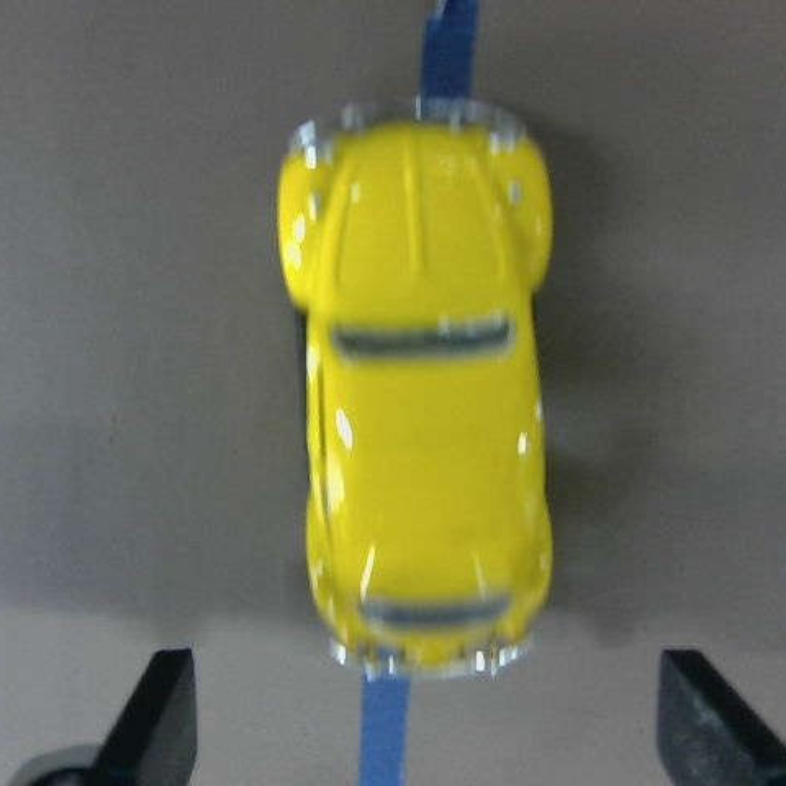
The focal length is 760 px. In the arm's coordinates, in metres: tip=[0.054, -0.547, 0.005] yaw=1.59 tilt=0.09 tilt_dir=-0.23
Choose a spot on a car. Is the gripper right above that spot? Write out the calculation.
Car: pixel (415, 203)
Spot straight below the gripper: (420, 651)
Offset right in the picture ≈ -0.003 m
Offset up in the picture ≈ 0.094 m
Picture right, in the arm's axes = (cos(yaw), sin(yaw)) = (cos(1.59), sin(1.59)) = (-0.019, 1.000)
Picture up, in the arm's axes = (-sin(yaw), cos(yaw)) = (-1.000, -0.019)
Move = offset right · picture right + offset up · picture up = -0.003 · (-0.019, 1.000) + 0.094 · (-1.000, -0.019) = (-0.094, -0.005) m
Goal = tip + move = (0.054, -0.547) + (-0.094, -0.005) = (-0.040, -0.552) m
Distance to move = √((-0.094)² + (-0.005)²) = 0.094 m
Lined up (within 0.02 m)? 0.094 ≥ 0.02, so no
